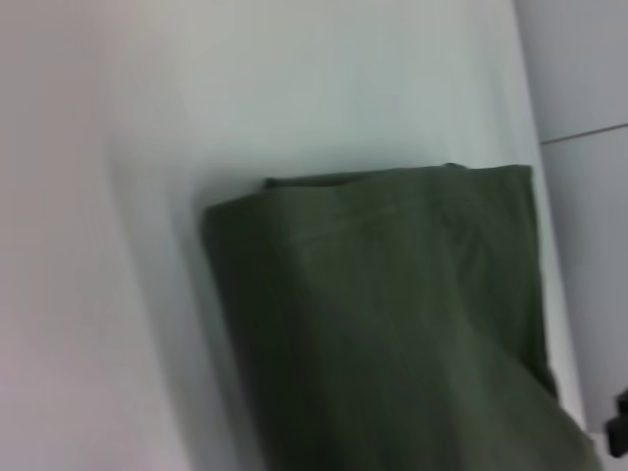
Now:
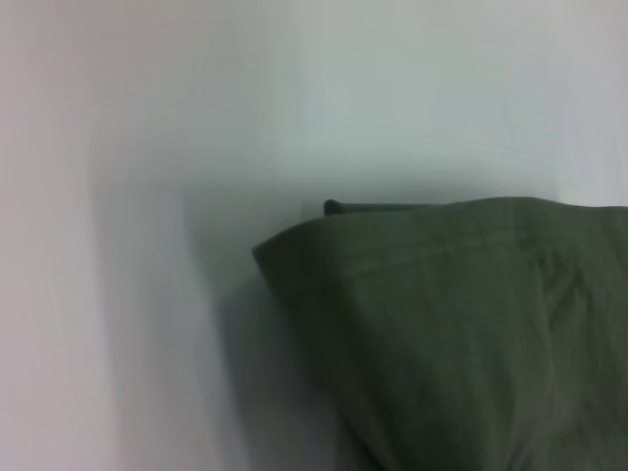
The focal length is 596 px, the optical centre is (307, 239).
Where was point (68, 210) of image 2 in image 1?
out of view
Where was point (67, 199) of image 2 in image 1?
out of view
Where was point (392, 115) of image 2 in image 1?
out of view
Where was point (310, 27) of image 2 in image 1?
out of view
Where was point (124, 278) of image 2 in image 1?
out of view
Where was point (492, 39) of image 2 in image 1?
out of view
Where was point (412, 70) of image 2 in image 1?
out of view
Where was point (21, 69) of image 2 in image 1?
out of view
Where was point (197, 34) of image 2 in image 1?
out of view
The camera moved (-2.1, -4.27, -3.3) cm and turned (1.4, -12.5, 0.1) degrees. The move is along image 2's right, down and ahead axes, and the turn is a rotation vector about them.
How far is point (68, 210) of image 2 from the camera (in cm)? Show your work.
In image 1: out of view, so can't triangulate
Estimated depth: about 16.0 cm
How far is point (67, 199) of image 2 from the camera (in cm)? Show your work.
In image 1: out of view, so can't triangulate
Estimated depth: about 16.0 cm
